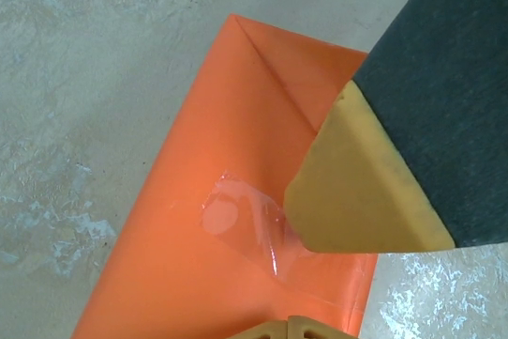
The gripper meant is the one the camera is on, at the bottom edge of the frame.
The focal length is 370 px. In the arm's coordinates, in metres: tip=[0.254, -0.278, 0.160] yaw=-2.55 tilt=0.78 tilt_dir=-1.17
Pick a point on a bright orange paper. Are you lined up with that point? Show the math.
Bright orange paper: at (177, 289)
Going straight down, the gripper lands at: (243, 322)
Error right in the image ≈ -0.028 m
Error up in the image ≈ 0.010 m
Image right, in the arm's axes = (cos(yaw), sin(yaw)) = (cos(-2.55), sin(-2.55)) = (-0.830, -0.558)
Image up, in the arm's axes = (-sin(yaw), cos(yaw)) = (0.558, -0.830)
Move = error right × image right + error up × image up = -0.028 × (-0.830, -0.558) + 0.010 × (0.558, -0.830) = (0.029, 0.007) m
Goal = tip + move = (0.254, -0.278) + (0.029, 0.007) = (0.283, -0.271) m
Length of the move = √(0.029² + 0.007²) = 0.030 m
Lined up (within 0.02 m)? 0.030 ≥ 0.02, so no
